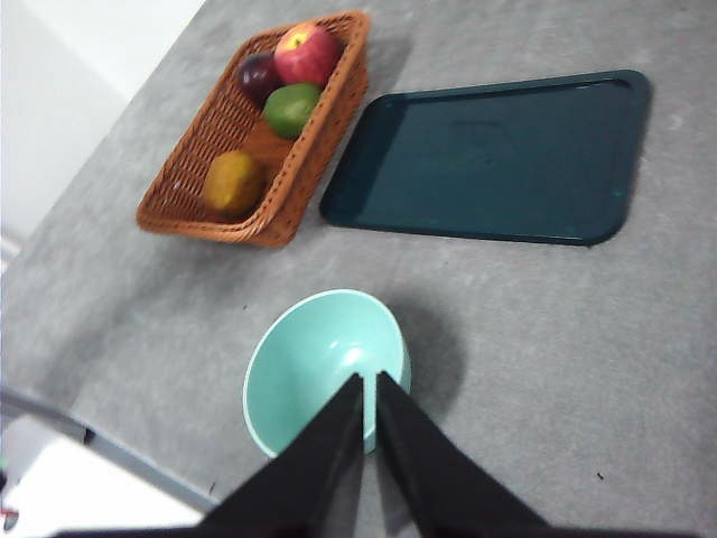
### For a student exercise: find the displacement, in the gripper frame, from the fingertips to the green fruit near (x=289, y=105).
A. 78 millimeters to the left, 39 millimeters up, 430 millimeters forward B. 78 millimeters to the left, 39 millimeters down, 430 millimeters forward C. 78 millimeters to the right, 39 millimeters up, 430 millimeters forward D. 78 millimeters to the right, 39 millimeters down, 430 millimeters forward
A. 78 millimeters to the left, 39 millimeters up, 430 millimeters forward

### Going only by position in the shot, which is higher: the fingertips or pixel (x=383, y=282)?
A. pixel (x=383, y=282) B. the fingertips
A. pixel (x=383, y=282)

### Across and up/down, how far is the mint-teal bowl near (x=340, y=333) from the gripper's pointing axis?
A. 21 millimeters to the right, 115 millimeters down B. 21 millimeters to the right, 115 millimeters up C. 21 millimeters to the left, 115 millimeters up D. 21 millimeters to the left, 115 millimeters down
D. 21 millimeters to the left, 115 millimeters down

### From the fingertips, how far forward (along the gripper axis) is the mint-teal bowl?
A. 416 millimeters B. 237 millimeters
B. 237 millimeters

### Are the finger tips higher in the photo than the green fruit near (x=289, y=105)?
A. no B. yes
A. no

